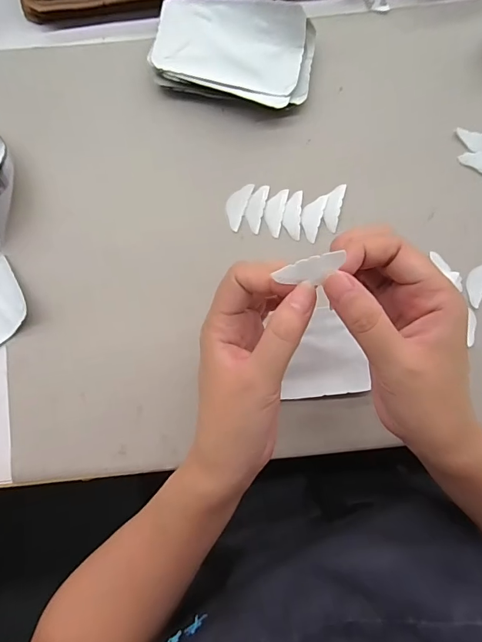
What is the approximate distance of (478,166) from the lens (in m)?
0.343

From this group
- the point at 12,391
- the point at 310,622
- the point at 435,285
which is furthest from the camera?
the point at 12,391

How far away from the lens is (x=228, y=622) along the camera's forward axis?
255 millimetres

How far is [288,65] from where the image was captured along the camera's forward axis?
0.337 m

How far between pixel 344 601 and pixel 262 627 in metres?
0.050

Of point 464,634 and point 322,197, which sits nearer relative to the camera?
point 464,634

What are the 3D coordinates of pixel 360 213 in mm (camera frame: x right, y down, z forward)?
(99, -90, 345)

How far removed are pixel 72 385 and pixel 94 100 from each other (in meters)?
0.243

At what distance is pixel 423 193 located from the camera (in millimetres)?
345

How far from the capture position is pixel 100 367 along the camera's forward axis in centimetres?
33.8

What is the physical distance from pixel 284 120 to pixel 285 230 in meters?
0.094

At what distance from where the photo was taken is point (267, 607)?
255 mm

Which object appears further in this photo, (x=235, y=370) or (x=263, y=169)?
(x=263, y=169)

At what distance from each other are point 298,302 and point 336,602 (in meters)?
0.181

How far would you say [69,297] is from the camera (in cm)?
33.8

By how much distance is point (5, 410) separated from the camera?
338 mm

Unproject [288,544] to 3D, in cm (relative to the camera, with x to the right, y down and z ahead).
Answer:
(3.7, 17.5, 32.4)

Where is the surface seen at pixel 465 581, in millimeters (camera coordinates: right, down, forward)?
(136, 158, 251)

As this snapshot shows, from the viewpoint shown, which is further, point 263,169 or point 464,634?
point 263,169

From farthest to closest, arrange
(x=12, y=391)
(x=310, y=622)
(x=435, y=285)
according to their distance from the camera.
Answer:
1. (x=12, y=391)
2. (x=310, y=622)
3. (x=435, y=285)

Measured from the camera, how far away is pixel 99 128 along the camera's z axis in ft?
1.168
